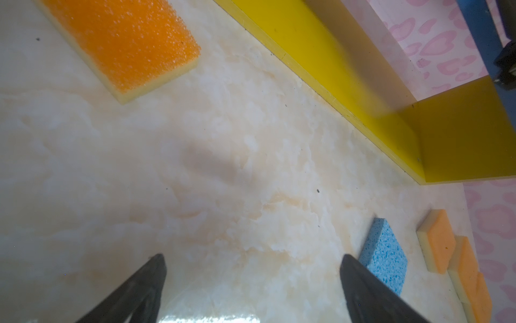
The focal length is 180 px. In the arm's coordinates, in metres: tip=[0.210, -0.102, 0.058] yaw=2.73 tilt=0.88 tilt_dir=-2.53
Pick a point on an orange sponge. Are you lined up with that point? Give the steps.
Orange sponge: at (436, 237)
Spot straight below the gripper: (212, 249)
Gap right in the picture ~ 0.411 m
Gap up in the picture ~ -0.018 m (as if seen from straight overhead; perspective puts the point's pixel above the landing spot)
Picture right, in the arm's axes = (cos(yaw), sin(yaw)) = (cos(2.73), sin(2.73)) = (-0.916, 0.400)
Picture up, in the arm's axes = (-sin(yaw), cos(yaw)) = (-0.400, -0.916)
Move = gap right * picture right + gap up * picture up = 0.411 * (-0.916, 0.400) + (-0.018) * (-0.400, -0.916) = (-0.369, 0.181) m
Target = tip + move = (0.210, -0.102) + (-0.369, 0.181) = (-0.159, 0.079) m
Length of the move = sqrt((-0.369)**2 + 0.181**2) = 0.411 m
Lined up (within 0.02 m)? 0.411 >= 0.02, so no
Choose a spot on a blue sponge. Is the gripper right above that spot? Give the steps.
Blue sponge: at (382, 256)
Spot straight below the gripper: (212, 249)
Gap right in the picture ~ 0.222 m
Gap up in the picture ~ -0.027 m
Picture right, in the arm's axes = (cos(yaw), sin(yaw)) = (cos(2.73), sin(2.73)) = (-0.916, 0.400)
Picture up, in the arm's axes = (-sin(yaw), cos(yaw)) = (-0.400, -0.916)
Move = gap right * picture right + gap up * picture up = 0.222 * (-0.916, 0.400) + (-0.027) * (-0.400, -0.916) = (-0.193, 0.114) m
Target = tip + move = (0.210, -0.102) + (-0.193, 0.114) = (0.017, 0.012) m
Length of the move = sqrt((-0.193)**2 + 0.114**2) = 0.224 m
Lined up (within 0.02 m)? 0.224 >= 0.02, so no
